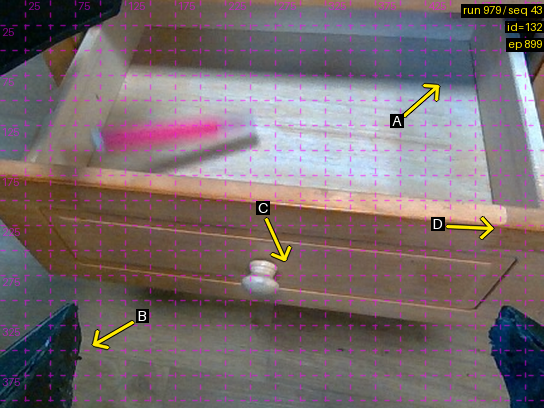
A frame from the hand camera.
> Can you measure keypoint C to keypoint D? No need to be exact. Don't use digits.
Twelve centimetres
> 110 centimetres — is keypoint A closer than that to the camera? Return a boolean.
True
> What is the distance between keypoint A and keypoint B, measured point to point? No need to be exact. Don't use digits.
Fifty centimetres
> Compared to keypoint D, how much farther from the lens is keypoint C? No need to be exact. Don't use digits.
Six centimetres
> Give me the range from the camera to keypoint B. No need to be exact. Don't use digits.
Sixty-three centimetres
